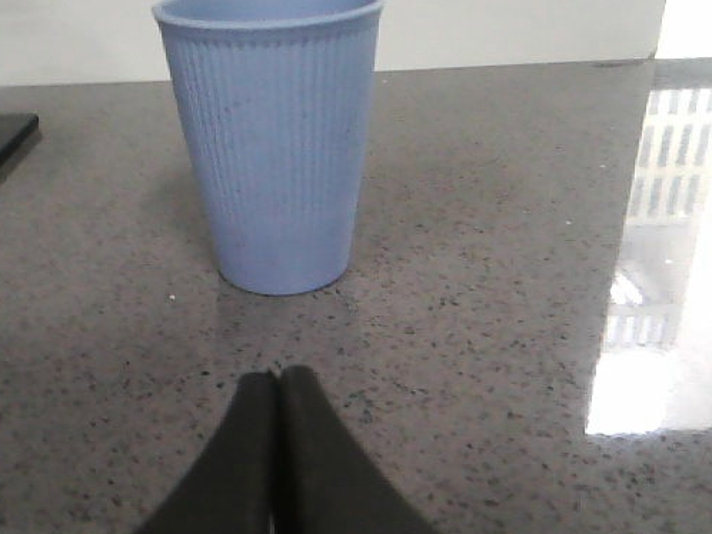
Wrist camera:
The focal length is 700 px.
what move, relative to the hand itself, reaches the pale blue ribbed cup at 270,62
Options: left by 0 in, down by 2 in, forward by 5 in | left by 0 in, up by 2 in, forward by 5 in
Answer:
left by 0 in, up by 2 in, forward by 5 in
